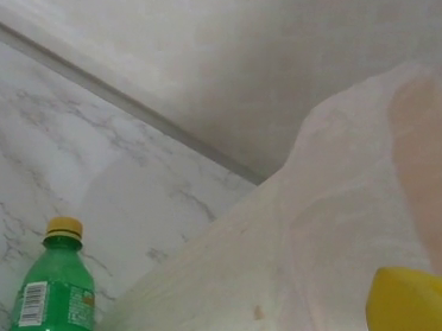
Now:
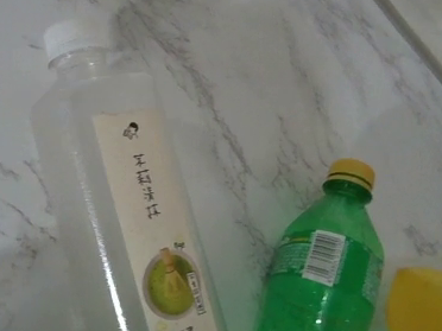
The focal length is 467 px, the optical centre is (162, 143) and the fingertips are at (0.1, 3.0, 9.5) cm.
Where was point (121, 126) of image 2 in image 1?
out of view
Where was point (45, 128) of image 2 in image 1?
out of view
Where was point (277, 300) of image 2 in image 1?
out of view
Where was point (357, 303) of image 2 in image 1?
[68, 330]
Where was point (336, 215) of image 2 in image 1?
[45, 266]
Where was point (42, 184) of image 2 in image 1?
out of view
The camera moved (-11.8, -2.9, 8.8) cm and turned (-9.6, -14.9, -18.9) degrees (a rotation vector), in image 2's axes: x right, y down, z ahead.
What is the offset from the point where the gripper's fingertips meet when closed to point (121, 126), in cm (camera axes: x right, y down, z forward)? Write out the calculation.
In image 1: out of view, so can't triangulate
Depth ~ 21.1 cm
Right of the camera = (x - centre x) * depth / focal length = (121 - 162) * 21.1 / 467 = -1.9 cm
Down from the camera = (y - centre y) * depth / focal length = (126 - 143) * 21.1 / 467 = -0.8 cm
Offset = (right, down, depth) - fingertips = (-1.9, -0.8, 21.1) - (0.1, 3.0, 9.5) = (-2.0, -3.8, 11.6) cm
Would the fingertips close on that exact spot? no
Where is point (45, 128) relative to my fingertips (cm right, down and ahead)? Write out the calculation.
In image 1: out of view, so can't triangulate
Depth ~ 24.5 cm
Right of the camera = (x - centre x) * depth / focal length = (45 - 162) * 24.5 / 467 = -6.1 cm
Down from the camera = (y - centre y) * depth / focal length = (128 - 143) * 24.5 / 467 = -0.8 cm
Offset = (right, down, depth) - fingertips = (-6.1, -0.8, 24.5) - (0.1, 3.0, 9.5) = (-6.2, -3.8, 15.0) cm
Would the fingertips close on that exact spot? no
